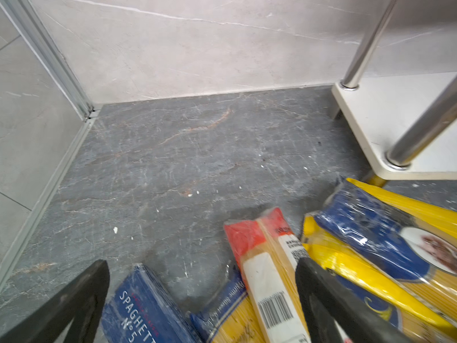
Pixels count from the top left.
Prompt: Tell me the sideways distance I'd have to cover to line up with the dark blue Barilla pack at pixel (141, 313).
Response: 6.5 cm to the left, approximately.

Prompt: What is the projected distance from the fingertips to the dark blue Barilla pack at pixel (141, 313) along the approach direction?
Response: Something like 5.7 cm.

